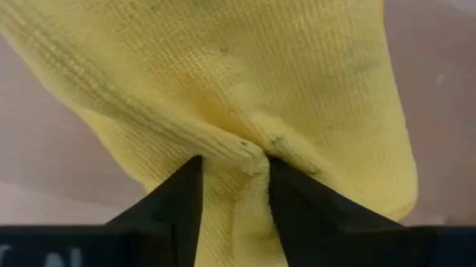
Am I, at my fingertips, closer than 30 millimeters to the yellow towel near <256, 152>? yes
